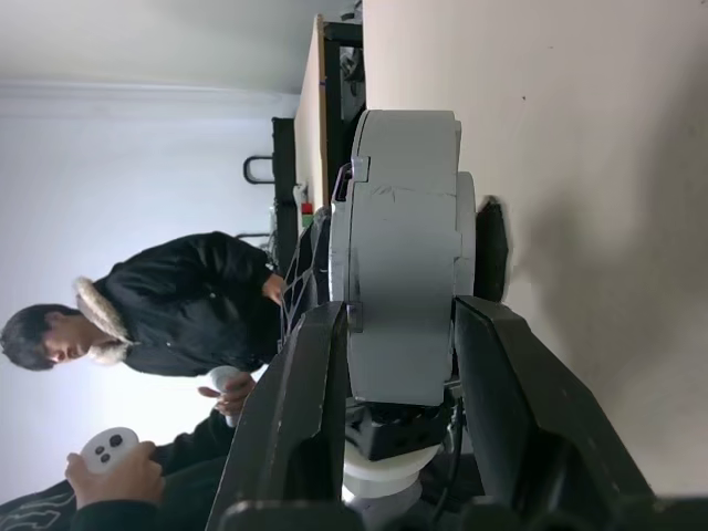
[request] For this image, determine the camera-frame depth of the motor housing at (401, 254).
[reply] about 99 mm
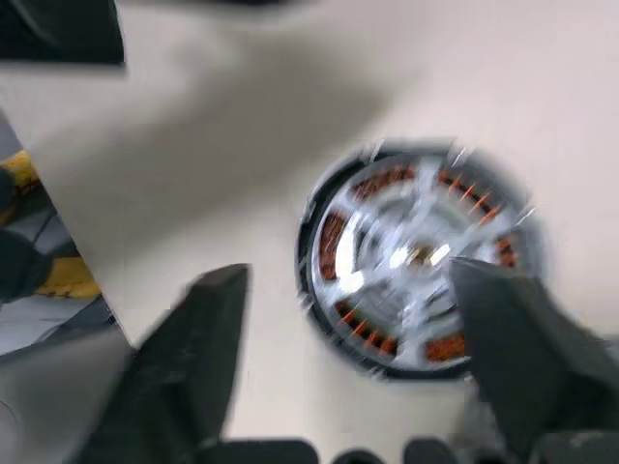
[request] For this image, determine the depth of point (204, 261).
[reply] about 194 mm
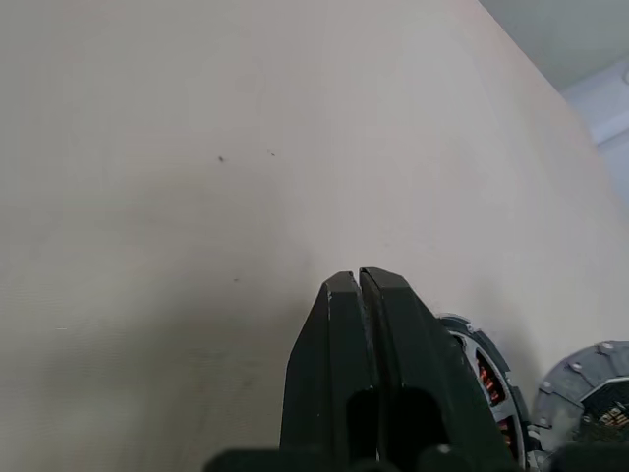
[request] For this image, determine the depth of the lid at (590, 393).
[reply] about 146 mm
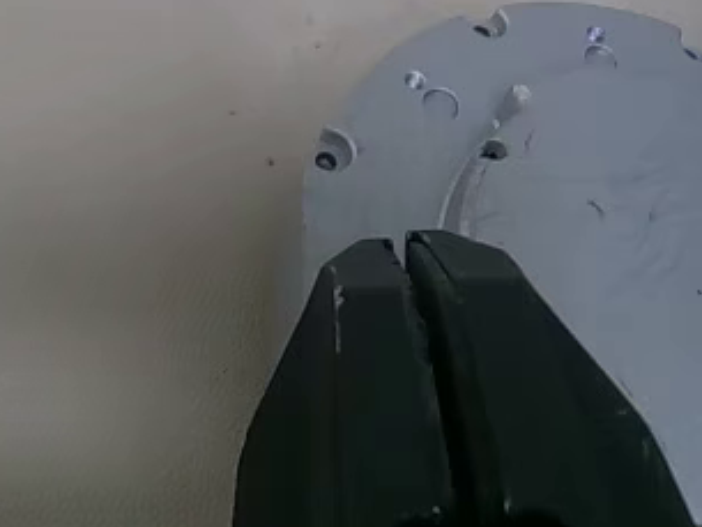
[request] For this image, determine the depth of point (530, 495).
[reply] about 62 mm
